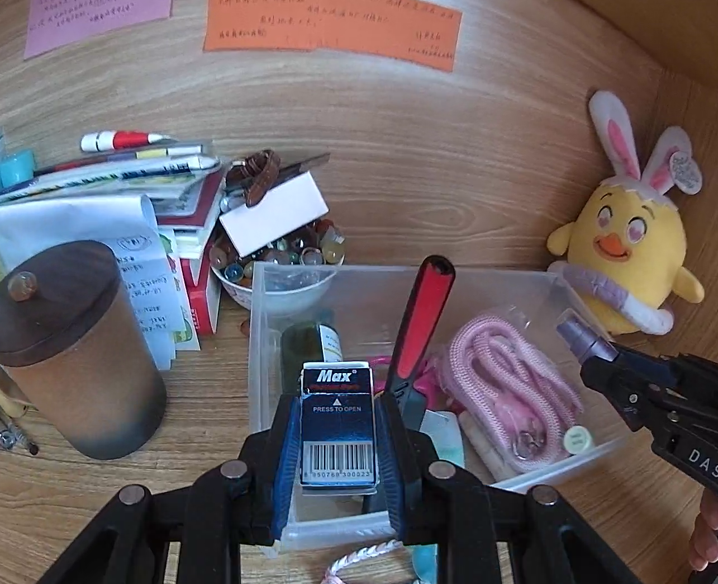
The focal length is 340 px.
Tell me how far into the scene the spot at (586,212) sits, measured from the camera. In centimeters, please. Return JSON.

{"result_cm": 33.8}

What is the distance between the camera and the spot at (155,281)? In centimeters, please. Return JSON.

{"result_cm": 19.7}

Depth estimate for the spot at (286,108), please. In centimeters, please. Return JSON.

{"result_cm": 25.4}

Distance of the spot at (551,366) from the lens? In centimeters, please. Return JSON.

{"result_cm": 21.2}

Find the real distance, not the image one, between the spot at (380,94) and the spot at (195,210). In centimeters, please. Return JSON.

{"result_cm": 18.5}

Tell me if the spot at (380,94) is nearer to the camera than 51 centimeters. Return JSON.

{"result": true}

